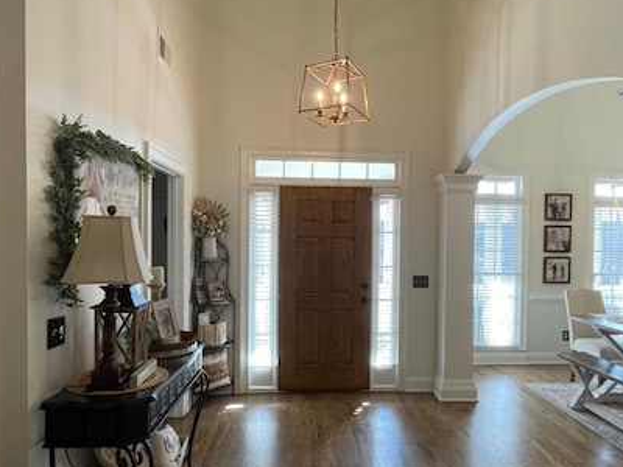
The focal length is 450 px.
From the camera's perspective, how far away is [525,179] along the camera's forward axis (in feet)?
19.0

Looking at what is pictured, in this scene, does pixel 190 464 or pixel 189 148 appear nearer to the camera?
pixel 190 464

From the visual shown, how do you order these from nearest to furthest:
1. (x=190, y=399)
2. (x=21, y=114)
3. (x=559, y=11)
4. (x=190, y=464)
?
1. (x=21, y=114)
2. (x=559, y=11)
3. (x=190, y=464)
4. (x=190, y=399)

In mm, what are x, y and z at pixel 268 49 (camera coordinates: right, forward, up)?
(-429, 4750, 1888)

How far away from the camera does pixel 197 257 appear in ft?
14.9

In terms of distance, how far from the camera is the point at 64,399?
6.48 ft

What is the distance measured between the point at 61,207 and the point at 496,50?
126 inches

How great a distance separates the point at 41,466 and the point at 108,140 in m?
1.57

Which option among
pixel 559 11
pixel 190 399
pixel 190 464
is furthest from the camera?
pixel 190 399

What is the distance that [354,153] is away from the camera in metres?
4.74

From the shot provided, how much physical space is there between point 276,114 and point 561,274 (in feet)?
13.7

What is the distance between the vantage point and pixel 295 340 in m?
4.69

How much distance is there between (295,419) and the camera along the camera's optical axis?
3.96 m

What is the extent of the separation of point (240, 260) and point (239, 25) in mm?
2403

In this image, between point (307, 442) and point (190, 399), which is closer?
point (307, 442)

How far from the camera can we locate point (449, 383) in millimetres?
4415

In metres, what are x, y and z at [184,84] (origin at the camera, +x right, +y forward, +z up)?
(-1.13, 4.16, 1.32)

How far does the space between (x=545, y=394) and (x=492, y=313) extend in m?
1.39

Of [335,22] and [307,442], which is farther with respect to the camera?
[335,22]

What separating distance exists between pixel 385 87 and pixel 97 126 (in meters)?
3.12

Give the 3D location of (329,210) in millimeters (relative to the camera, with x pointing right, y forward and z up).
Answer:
(196, 4716, 227)

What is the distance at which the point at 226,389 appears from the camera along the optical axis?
463 cm

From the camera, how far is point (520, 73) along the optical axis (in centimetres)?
306
